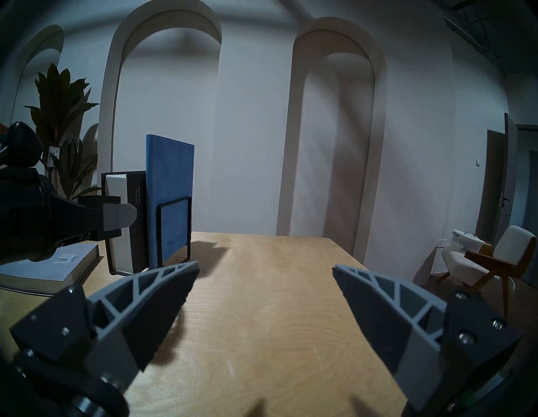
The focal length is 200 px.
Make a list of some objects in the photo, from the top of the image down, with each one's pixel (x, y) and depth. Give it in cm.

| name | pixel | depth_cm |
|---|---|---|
| blue book | [169, 170] | 33.4 |
| black and white book | [127, 254] | 27.6 |

